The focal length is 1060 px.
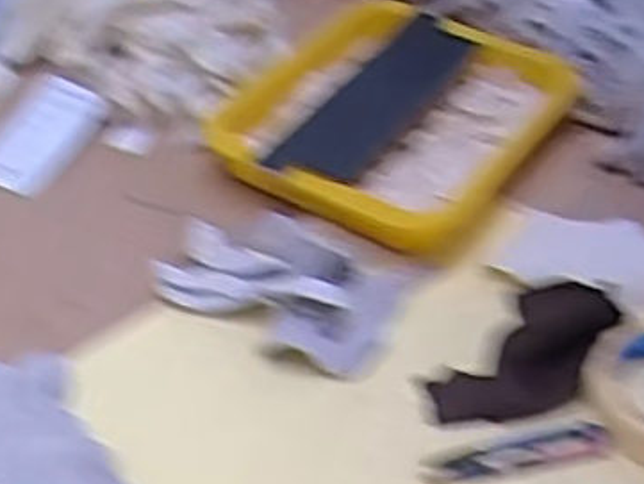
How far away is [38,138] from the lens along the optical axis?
764 millimetres

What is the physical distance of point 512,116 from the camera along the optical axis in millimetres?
792

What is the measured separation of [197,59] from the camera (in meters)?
0.834

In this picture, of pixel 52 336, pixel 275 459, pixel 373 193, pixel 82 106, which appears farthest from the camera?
pixel 82 106

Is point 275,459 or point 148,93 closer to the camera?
point 275,459

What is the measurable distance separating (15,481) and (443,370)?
0.245 metres

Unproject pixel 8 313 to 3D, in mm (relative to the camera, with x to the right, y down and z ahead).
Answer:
(-190, 43, 637)

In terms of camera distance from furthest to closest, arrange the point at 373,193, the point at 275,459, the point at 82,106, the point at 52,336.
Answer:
the point at 82,106
the point at 373,193
the point at 52,336
the point at 275,459

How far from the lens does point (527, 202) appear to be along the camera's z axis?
0.731 metres

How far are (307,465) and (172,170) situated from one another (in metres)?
0.272

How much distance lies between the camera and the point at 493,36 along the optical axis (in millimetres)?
851

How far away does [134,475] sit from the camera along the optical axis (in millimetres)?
549

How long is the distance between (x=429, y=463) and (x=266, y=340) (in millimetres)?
120

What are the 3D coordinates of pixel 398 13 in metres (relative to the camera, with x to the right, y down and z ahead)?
(0.063, -0.188, 0.873)

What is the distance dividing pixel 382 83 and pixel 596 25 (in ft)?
0.601

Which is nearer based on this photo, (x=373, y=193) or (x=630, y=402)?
(x=630, y=402)

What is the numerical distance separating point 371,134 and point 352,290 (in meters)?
0.150

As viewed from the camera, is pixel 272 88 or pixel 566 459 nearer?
pixel 566 459

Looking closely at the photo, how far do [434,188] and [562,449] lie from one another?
8.27 inches

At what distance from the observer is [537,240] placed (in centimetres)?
70.7

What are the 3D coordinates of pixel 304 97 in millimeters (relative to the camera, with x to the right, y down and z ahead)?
(-14, -110, 805)

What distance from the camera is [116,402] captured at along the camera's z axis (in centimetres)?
58.6

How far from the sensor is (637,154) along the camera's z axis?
776mm
